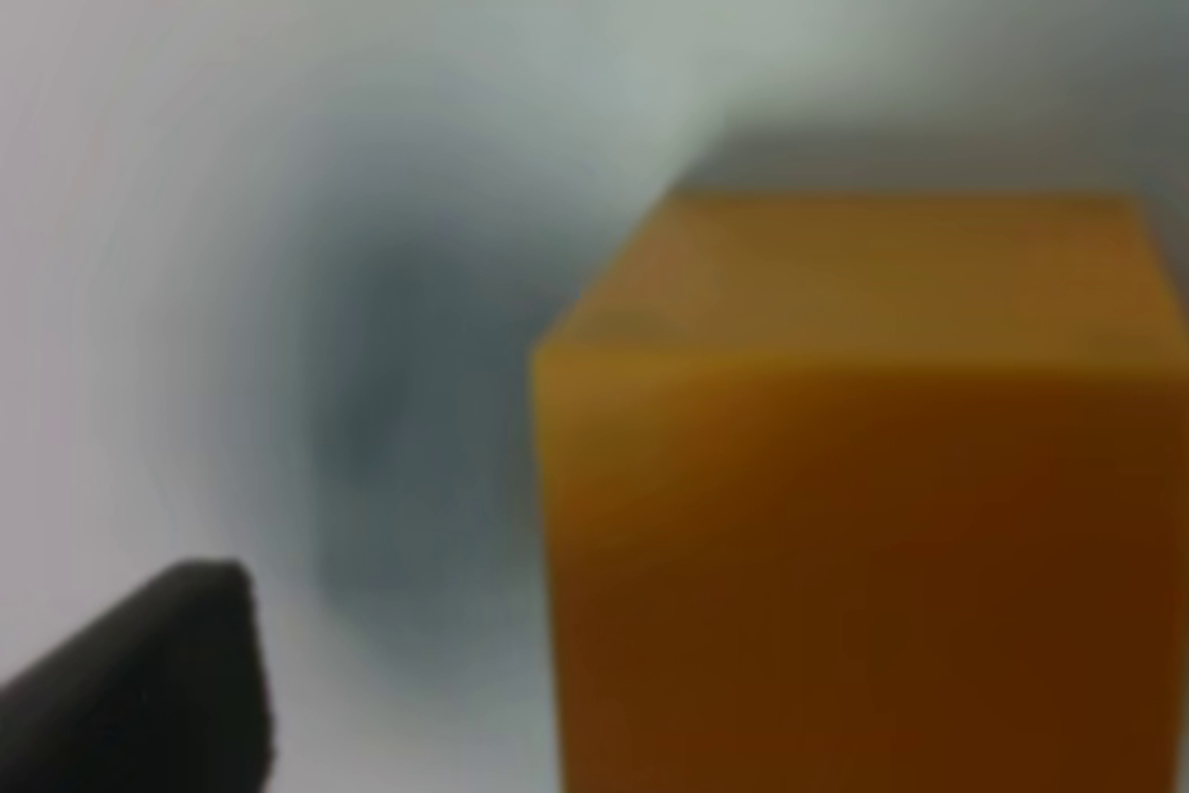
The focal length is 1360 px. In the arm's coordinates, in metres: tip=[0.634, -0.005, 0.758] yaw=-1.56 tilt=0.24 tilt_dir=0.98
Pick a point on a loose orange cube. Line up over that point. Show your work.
Loose orange cube: at (870, 488)
Going straight down, the gripper lands at: (773, 621)
Error right in the image: about 0.010 m
Error up in the image: about 0.024 m
Image right, in the arm's axes = (cos(yaw), sin(yaw)) = (cos(-1.56), sin(-1.56)) = (0.011, -1.000)
Image up, in the arm's axes = (-sin(yaw), cos(yaw)) = (1.000, 0.011)
Move = error right * image right + error up * image up = 0.010 * (0.011, -1.000) + 0.024 * (1.000, 0.011) = (0.024, -0.010) m
Target = tip + move = (0.634, -0.005) + (0.024, -0.010) = (0.658, -0.015) m
Length of the move = sqrt(0.024^2 + (-0.010)^2) = 0.026 m
Already lined up (within 0.02 m)? 0.026 >= 0.02, so no
